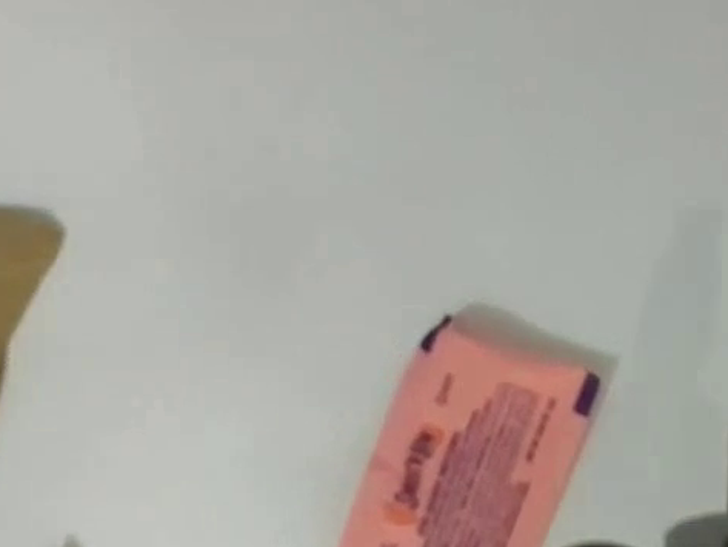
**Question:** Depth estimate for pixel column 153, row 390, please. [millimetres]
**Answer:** 219 mm.

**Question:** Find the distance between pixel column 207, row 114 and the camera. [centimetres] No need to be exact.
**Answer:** 21 cm.

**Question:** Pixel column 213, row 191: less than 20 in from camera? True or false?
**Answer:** True.

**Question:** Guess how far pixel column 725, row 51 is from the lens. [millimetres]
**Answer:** 183 mm.

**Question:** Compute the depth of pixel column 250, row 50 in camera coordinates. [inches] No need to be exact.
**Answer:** 8 in.

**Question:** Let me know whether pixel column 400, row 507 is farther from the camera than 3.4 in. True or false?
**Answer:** True.

